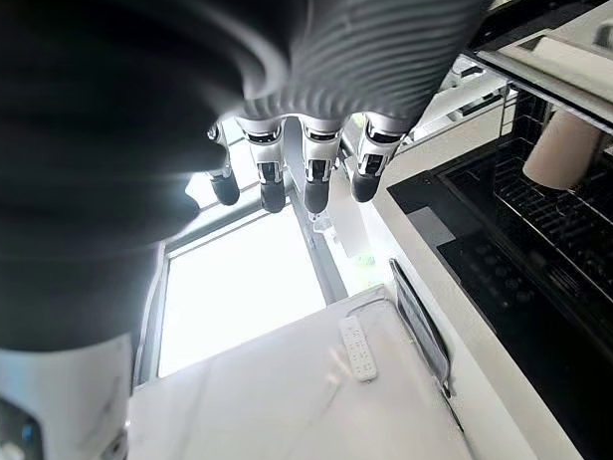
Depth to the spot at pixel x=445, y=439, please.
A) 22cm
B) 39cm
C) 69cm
C
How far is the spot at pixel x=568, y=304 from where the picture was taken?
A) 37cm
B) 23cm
A
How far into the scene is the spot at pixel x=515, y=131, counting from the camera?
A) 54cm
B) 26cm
A
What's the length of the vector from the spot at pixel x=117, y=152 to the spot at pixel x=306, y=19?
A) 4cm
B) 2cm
A
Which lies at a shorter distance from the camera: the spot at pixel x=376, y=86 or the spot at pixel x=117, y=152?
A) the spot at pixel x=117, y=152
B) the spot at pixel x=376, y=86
A
